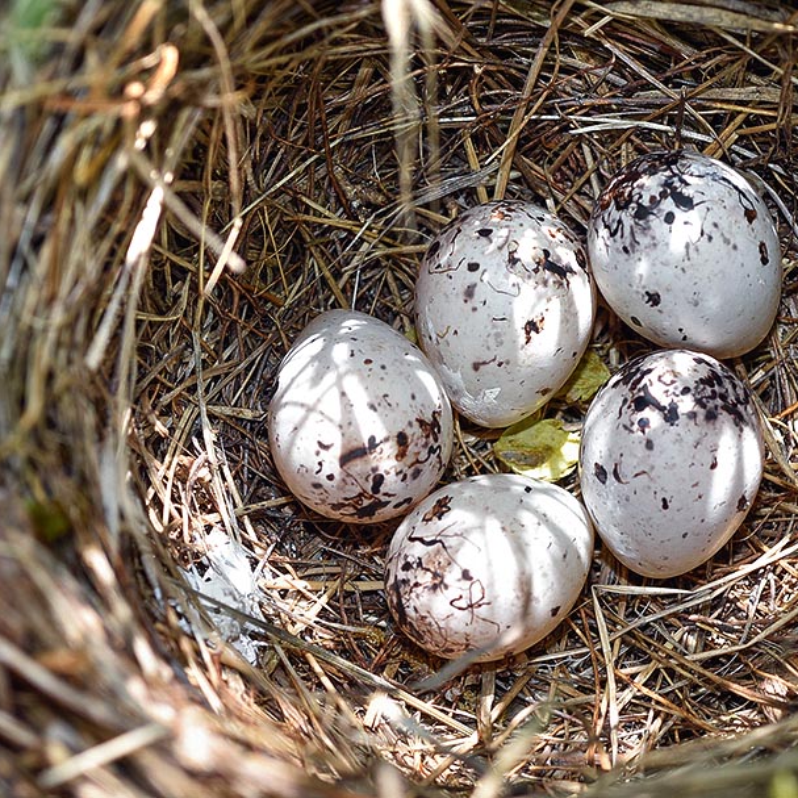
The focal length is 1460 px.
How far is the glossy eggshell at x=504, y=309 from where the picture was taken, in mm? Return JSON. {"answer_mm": 123}
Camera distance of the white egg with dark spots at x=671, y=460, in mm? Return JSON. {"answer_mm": 119}
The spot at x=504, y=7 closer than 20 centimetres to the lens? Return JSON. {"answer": true}
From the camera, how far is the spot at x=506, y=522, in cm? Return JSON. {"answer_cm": 12.1}
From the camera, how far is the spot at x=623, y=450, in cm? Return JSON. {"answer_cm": 12.1}
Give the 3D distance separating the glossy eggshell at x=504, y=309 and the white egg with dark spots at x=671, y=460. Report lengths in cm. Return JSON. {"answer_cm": 1.9}
